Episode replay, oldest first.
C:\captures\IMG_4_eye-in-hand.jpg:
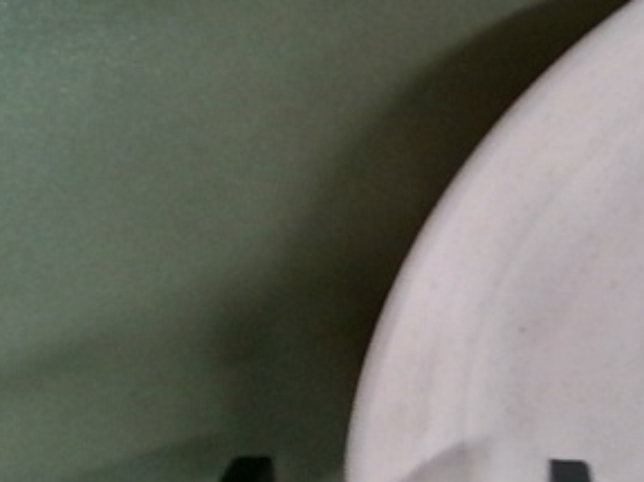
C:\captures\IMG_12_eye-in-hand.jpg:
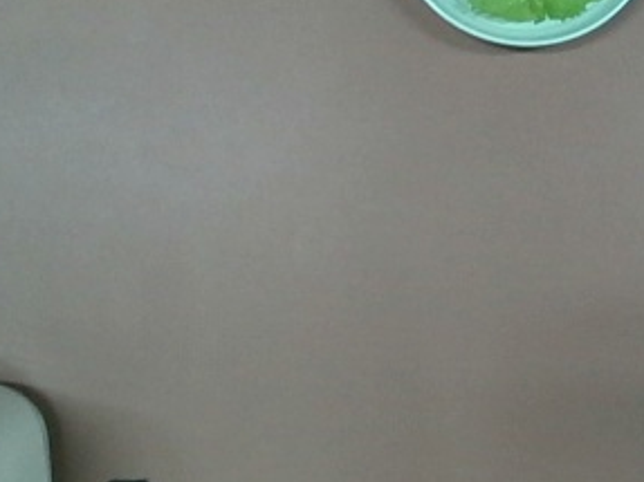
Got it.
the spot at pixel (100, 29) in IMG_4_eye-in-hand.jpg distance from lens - 6 inches
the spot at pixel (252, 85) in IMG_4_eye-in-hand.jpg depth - 6 inches
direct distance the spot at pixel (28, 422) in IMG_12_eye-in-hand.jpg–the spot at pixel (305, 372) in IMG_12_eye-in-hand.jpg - 8 inches
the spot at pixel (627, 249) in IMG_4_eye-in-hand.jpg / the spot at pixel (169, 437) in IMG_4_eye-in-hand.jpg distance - 4 inches
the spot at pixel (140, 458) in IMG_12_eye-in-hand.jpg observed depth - 26 inches
